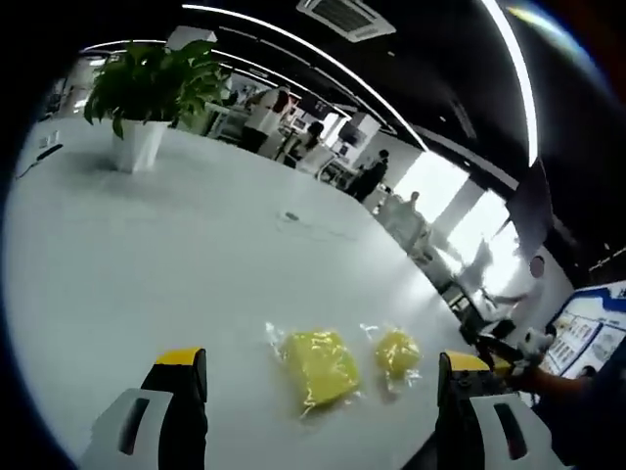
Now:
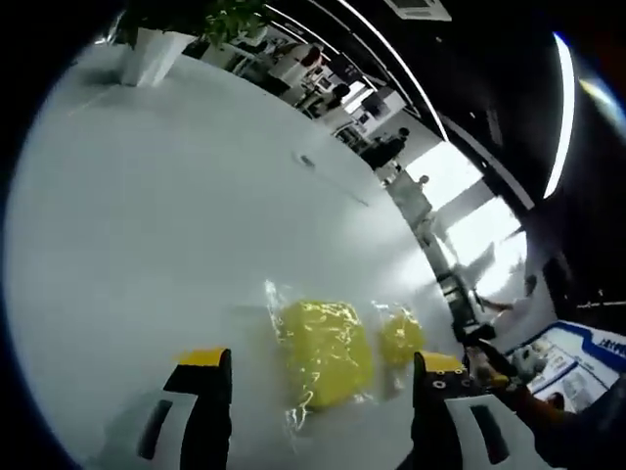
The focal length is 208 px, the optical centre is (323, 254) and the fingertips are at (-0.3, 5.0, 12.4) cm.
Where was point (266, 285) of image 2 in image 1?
[266, 326]
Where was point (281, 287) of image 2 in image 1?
[277, 325]
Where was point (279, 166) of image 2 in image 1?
[267, 228]
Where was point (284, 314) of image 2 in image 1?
[283, 346]
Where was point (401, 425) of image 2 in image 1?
[405, 424]
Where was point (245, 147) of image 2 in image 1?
[236, 217]
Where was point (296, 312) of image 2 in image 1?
[291, 343]
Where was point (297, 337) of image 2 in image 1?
[293, 359]
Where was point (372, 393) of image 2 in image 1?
[370, 399]
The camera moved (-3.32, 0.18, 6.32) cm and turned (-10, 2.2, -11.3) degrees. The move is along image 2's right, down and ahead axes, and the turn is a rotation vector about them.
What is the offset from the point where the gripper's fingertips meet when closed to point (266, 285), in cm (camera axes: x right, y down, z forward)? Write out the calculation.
Same point in image 1: (266, 326)
Lens distortion: too large to triangulate
Estimated depth ≈ 17.0 cm
Right of the camera ≈ -4.8 cm
Down from the camera ≈ 2.6 cm
Offset = (right, down, depth) − fingertips = (-4.8, 2.6, 17.0) − (-0.3, 5.0, 12.4) = (-4.5, -2.4, 4.6) cm
Is that point where the fingertips would close? no
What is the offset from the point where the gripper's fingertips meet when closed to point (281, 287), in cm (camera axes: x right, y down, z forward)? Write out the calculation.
Same point in image 1: (277, 325)
Lens distortion: too large to triangulate
Estimated depth ≈ 18.1 cm
Right of the camera = (x − centre x) × depth / focal length = (281 − 323) × 18.1 / 208 = -3.7 cm
Down from the camera = (y − centre y) × depth / focal length = (287 − 254) × 18.1 / 208 = 2.9 cm
Offset = (right, down, depth) − fingertips = (-3.7, 2.9, 18.1) − (-0.3, 5.0, 12.4) = (-3.4, -2.1, 5.7) cm
Is that point where the fingertips would close? no
